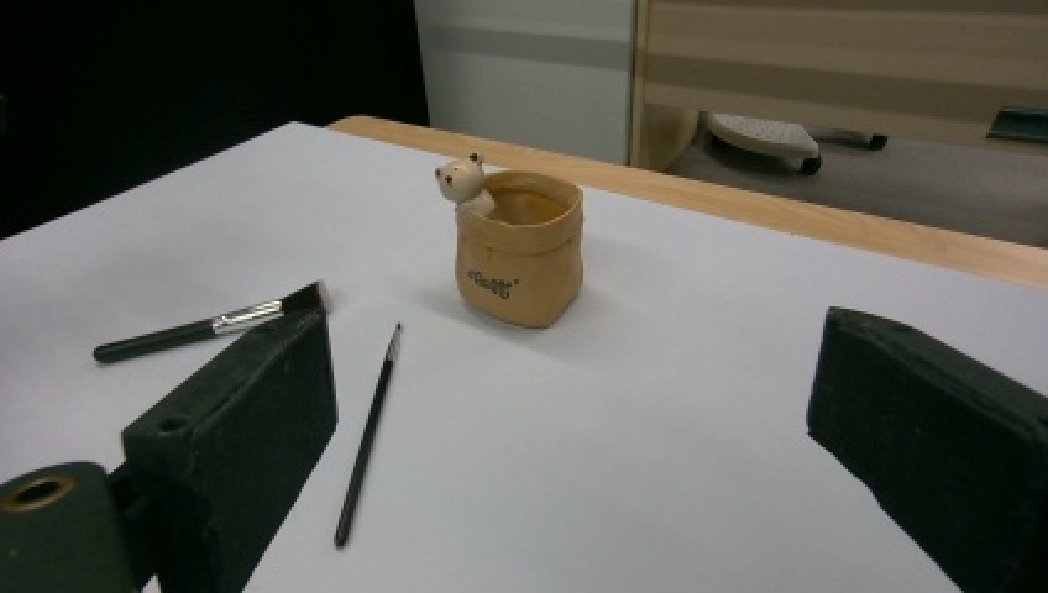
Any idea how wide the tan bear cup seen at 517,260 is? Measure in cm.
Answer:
7.4
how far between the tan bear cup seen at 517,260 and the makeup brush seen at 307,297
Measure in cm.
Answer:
15.6
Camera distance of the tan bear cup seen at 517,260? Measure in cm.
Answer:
31.2
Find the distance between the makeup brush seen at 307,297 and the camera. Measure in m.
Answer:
0.367
